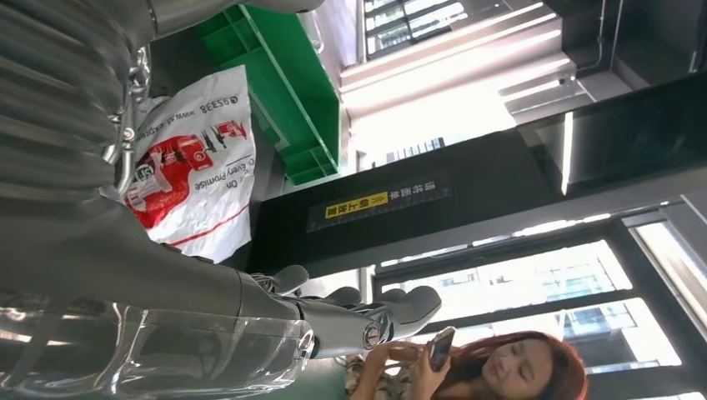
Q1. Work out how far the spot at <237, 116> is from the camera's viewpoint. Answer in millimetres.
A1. About 407 millimetres.

